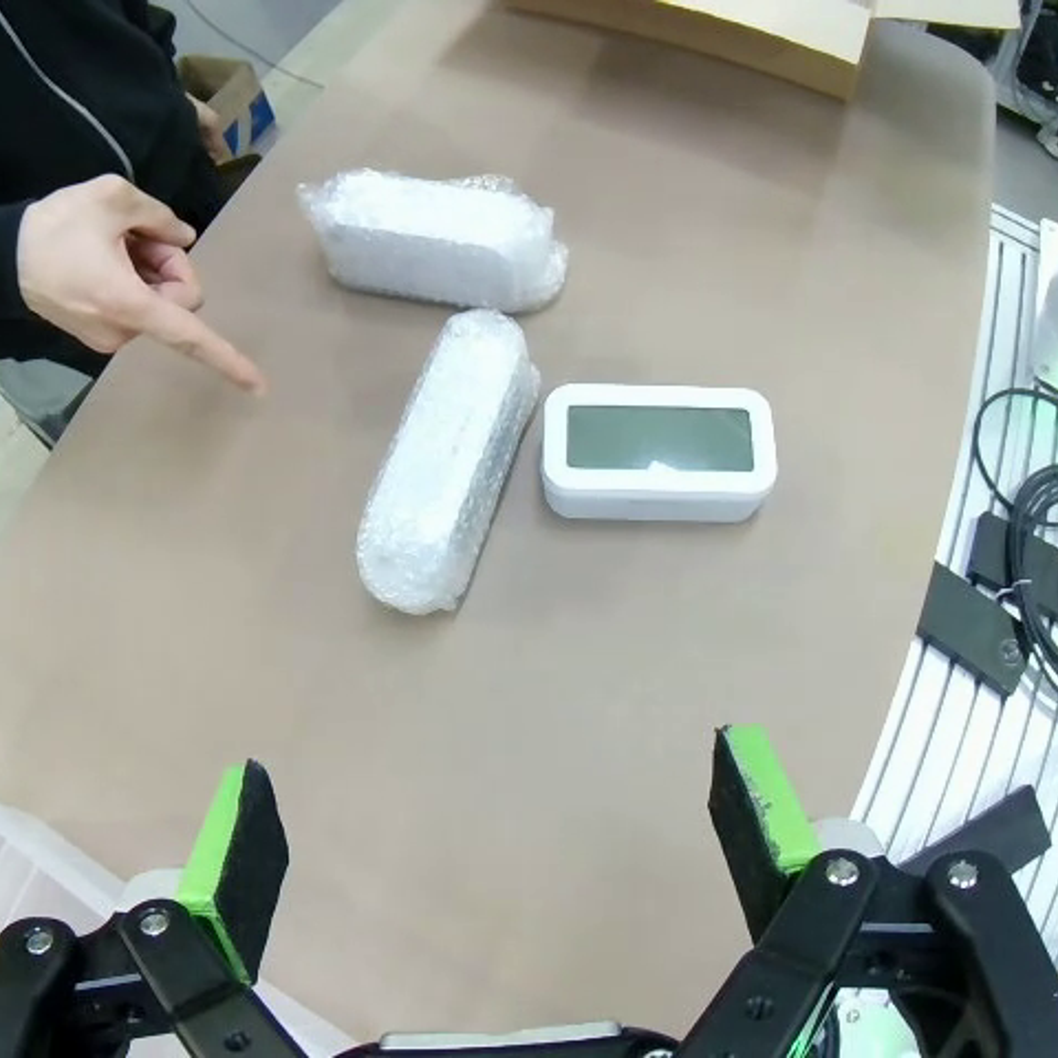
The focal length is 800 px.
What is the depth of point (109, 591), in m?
0.507
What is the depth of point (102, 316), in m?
0.390
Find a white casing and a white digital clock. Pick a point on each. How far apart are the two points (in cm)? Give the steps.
White casing: pixel (660, 494), depth ≈ 43.9 cm
White digital clock: pixel (640, 452), depth ≈ 44.5 cm
Gap in the image plane ≈ 2.6 cm
Depth gap = 44.5 − 43.9 = 0.6 cm
Straight-line distance = √(gap in the image plane² + depth gap²) = √(2.6² + 0.6²) = 2.7 cm
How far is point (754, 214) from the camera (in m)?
0.547
